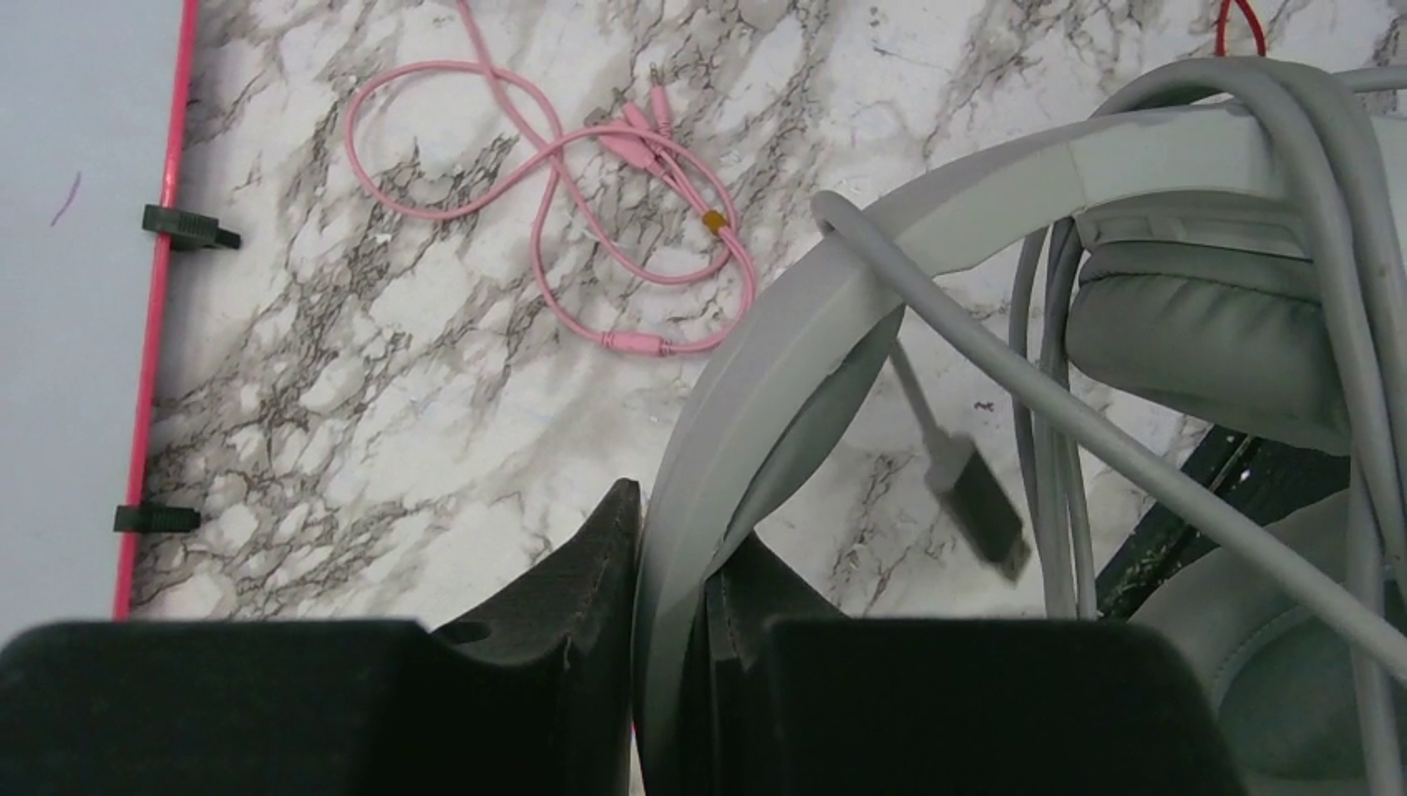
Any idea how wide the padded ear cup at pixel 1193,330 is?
0.041 m
